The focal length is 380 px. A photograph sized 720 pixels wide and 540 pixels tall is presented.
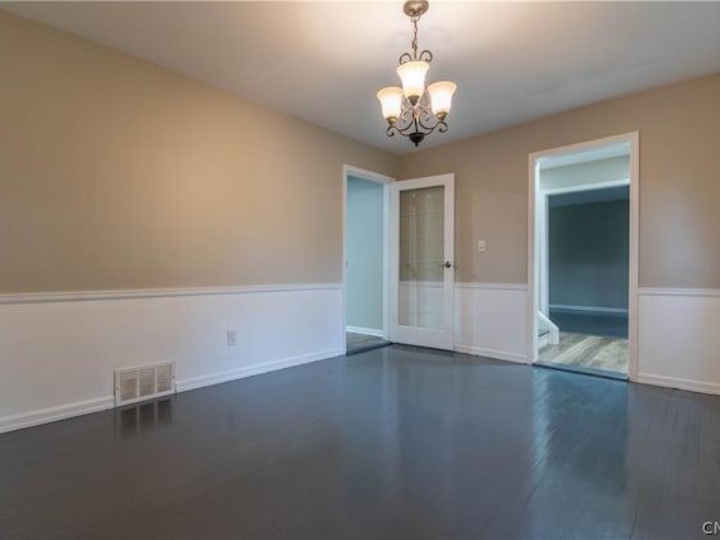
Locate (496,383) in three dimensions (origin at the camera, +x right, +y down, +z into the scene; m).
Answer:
(1.17, 0.98, 3.36)

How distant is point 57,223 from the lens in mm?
2417

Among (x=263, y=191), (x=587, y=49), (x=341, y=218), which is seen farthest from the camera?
(x=341, y=218)

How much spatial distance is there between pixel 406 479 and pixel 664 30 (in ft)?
10.2

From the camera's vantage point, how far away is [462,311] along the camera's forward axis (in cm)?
456

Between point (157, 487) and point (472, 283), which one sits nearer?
point (157, 487)

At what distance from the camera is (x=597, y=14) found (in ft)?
7.64

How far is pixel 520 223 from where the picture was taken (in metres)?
4.12

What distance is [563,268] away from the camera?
392 inches

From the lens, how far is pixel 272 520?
151cm

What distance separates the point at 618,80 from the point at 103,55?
3882 millimetres

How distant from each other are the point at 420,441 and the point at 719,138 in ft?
10.8

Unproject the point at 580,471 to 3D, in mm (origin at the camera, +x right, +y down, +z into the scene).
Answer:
(1079, 988, 1925)

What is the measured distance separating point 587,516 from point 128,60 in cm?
378

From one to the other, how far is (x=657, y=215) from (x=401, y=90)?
8.32 feet

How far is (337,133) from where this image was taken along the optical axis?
169 inches

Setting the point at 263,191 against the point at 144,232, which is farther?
the point at 263,191

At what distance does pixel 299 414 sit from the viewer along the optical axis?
2600 mm

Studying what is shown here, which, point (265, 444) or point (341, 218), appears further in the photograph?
point (341, 218)

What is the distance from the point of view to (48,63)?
238 centimetres

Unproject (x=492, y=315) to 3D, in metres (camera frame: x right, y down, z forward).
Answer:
(1.47, 0.50, 4.32)

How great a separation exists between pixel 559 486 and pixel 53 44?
3815 millimetres

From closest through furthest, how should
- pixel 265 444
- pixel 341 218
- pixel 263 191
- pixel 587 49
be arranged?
pixel 265 444 → pixel 587 49 → pixel 263 191 → pixel 341 218
